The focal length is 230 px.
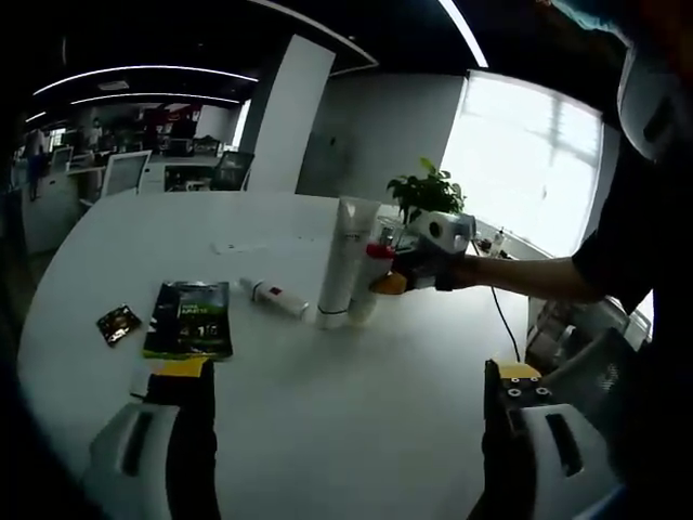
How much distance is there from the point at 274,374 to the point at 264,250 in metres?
0.317

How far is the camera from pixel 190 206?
610mm

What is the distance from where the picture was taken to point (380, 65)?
2496 mm

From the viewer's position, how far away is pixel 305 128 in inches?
104.34

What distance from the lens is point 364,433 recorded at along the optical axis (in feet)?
0.590

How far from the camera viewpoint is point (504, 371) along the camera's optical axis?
3.21 inches

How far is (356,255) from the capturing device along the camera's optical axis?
0.910 feet

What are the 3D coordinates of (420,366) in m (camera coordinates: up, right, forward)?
(-0.151, 0.098, 0.288)

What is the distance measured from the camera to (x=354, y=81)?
2.906 metres

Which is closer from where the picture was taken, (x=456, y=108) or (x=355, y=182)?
(x=456, y=108)

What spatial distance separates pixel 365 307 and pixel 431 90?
3.040m

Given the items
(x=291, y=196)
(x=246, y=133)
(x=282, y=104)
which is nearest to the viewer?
(x=291, y=196)

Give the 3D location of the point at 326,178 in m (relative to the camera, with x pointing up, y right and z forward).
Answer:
(1.282, -0.389, 3.436)

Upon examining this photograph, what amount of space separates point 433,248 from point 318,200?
2.887ft

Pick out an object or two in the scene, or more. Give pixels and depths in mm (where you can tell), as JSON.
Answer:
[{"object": "potted plant", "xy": [425, 193], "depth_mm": 965}, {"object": "small white bottle", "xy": [273, 296], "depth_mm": 309}, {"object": "tall upright white tube", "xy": [344, 260], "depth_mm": 274}, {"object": "dark green packet", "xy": [190, 317], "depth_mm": 240}, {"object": "white table", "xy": [357, 433], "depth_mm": 179}, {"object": "small dark sachet", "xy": [117, 323]}]

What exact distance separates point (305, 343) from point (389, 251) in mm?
163

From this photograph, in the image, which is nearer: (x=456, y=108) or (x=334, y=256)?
(x=334, y=256)

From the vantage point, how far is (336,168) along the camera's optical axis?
129.81 inches
